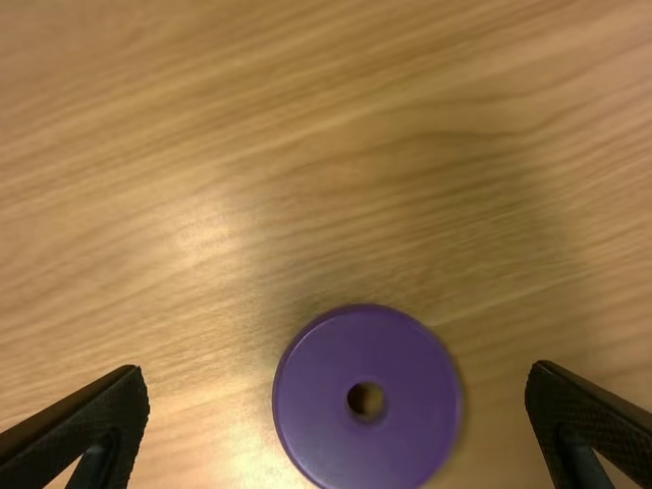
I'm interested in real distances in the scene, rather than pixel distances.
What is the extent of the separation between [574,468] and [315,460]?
0.360 feet

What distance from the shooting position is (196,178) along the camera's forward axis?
0.196 m

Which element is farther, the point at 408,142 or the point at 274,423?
the point at 408,142

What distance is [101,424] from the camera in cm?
6.6

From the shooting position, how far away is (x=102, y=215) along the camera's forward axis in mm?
195

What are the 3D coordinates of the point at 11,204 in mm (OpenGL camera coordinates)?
(-160, 19, -199)

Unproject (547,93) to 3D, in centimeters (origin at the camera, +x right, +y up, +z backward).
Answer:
(10.7, 7.3, -19.4)

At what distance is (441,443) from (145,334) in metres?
0.137

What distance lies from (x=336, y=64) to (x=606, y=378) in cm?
19.2

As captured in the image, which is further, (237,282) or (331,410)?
(237,282)

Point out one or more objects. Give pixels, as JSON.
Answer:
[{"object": "purple ring", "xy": [317, 418]}]

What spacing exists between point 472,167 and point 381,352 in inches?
3.84

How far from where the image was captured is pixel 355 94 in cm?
19.9

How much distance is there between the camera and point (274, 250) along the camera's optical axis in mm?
188

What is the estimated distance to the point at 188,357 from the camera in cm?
18.1

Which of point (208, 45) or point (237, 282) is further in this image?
point (208, 45)

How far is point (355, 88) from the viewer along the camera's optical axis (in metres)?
0.200

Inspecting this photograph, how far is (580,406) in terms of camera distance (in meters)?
0.065
